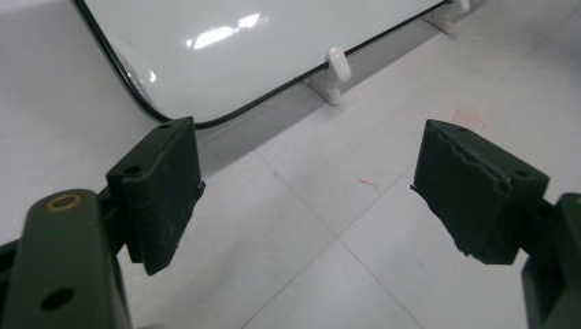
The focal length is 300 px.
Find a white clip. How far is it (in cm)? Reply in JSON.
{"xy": [324, 81], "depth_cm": 20.4}
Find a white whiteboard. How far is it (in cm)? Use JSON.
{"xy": [208, 52], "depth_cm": 14.9}
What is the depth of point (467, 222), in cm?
8.3
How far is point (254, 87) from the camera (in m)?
0.16
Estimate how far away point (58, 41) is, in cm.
20.4
